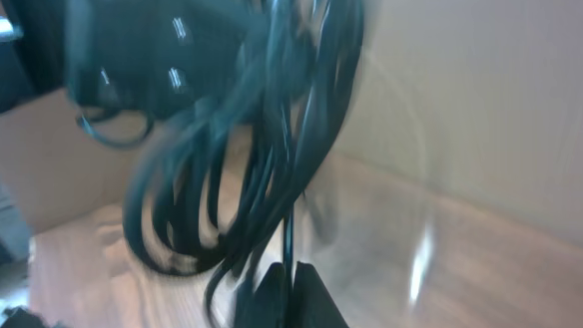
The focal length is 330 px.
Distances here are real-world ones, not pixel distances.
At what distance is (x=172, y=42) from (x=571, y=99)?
58.0 centimetres

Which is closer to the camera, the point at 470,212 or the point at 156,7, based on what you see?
the point at 156,7

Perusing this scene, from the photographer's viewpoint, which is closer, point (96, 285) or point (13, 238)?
point (96, 285)

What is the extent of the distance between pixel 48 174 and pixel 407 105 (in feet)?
2.93

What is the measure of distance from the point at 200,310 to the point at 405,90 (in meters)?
0.59

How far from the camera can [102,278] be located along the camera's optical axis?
0.66 metres

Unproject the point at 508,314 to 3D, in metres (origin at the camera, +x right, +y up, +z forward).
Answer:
(0.310, -0.215, 0.456)

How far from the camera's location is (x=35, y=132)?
0.78 meters

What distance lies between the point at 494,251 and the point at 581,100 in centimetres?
27.4

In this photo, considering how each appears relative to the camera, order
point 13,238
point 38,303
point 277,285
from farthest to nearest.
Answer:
point 13,238 > point 38,303 > point 277,285

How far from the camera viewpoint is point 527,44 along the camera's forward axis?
1.614 ft

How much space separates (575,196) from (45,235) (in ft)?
3.75

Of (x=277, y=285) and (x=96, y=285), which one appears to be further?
(x=96, y=285)

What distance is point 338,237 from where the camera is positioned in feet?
2.14

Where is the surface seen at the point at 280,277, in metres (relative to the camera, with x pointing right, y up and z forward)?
(-0.003, -0.028, 0.080)

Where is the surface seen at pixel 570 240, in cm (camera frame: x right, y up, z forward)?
(48.1, -13.3, 55.0)

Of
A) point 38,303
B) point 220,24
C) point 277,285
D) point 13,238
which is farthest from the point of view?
point 13,238

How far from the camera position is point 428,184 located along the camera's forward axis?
751 mm

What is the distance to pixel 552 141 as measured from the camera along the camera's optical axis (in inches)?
20.30

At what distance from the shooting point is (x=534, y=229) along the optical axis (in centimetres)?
58.8

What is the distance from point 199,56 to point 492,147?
620 mm

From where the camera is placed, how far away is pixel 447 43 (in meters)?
0.59

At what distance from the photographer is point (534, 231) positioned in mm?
583
